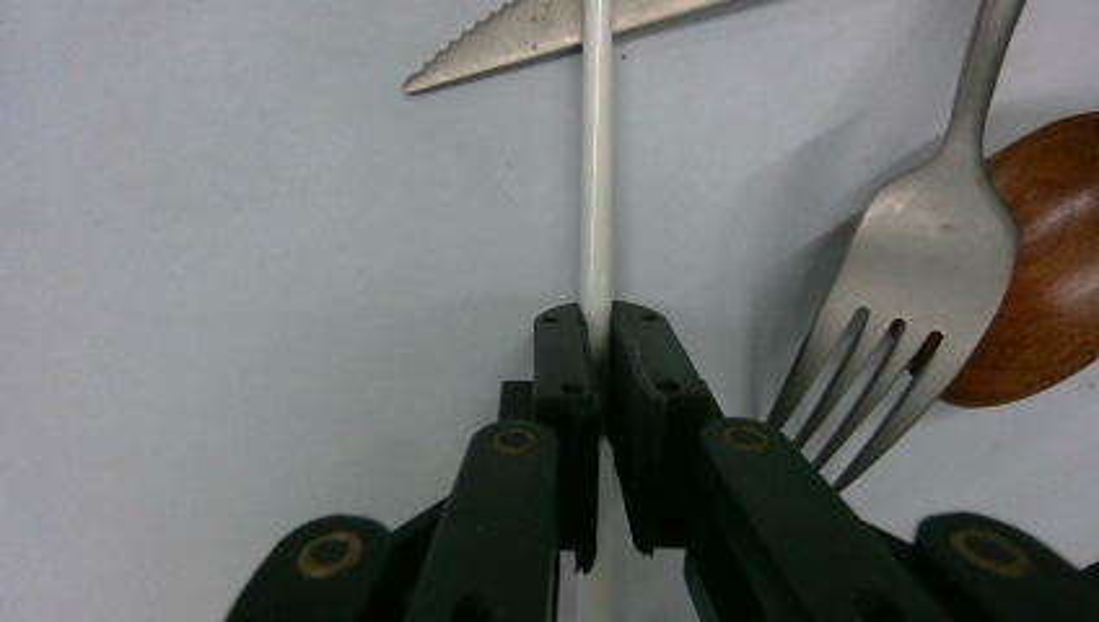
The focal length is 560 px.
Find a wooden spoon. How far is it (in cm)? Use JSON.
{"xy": [1038, 260], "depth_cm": 9.2}
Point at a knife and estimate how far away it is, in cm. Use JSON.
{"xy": [545, 37], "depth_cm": 10.1}
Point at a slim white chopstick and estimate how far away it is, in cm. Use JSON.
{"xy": [597, 167], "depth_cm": 10.3}
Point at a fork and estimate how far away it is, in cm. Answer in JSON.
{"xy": [905, 273], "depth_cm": 8.8}
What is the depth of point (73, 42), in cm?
10.1
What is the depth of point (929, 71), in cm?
10.3
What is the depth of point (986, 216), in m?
0.086
